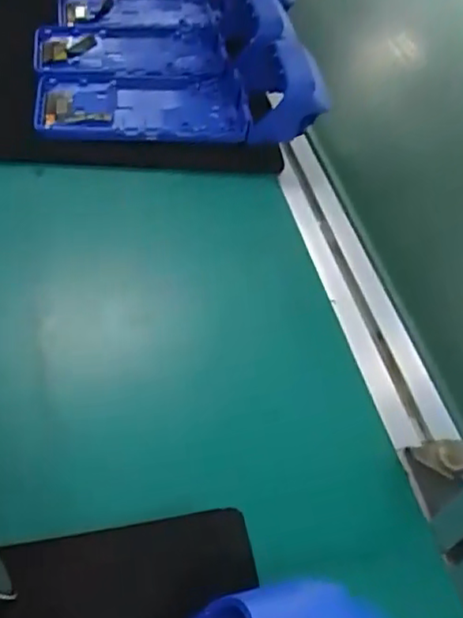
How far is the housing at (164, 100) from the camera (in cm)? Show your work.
Edges: (34, 126), (325, 88)
True span ≈ 23.3 cm
Span in the image = sqrt((325 - 34)^2 + (126 - 88)^2) = 293 px
Focal length ≈ 620 px
Distance = focal length * true span / span in the image = 620 * 23.3 / 293 = 49.3 cm
